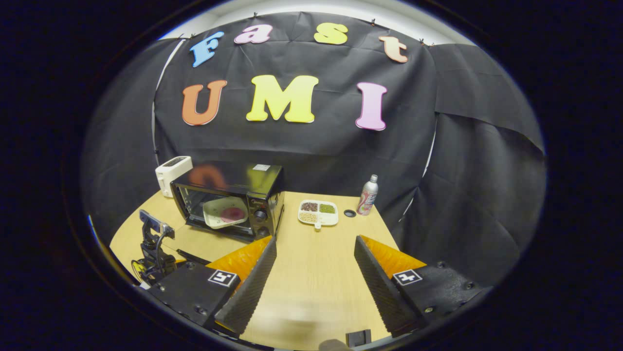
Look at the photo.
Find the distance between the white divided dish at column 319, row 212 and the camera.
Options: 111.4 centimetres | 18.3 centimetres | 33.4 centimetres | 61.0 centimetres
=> 61.0 centimetres
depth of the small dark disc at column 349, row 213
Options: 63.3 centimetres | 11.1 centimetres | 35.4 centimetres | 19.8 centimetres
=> 63.3 centimetres
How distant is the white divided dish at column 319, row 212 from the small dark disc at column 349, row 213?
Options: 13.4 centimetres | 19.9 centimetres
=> 13.4 centimetres
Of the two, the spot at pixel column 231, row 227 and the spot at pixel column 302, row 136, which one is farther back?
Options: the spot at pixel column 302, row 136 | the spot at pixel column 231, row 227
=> the spot at pixel column 302, row 136
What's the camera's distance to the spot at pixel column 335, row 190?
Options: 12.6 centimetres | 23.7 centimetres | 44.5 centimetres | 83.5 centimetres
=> 83.5 centimetres
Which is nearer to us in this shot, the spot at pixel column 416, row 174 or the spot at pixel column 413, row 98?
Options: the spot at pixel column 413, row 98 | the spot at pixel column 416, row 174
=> the spot at pixel column 413, row 98
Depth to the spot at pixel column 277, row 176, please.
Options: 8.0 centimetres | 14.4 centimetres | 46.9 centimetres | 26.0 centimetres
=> 46.9 centimetres
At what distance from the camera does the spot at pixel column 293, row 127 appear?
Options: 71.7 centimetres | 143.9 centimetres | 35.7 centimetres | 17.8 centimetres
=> 71.7 centimetres
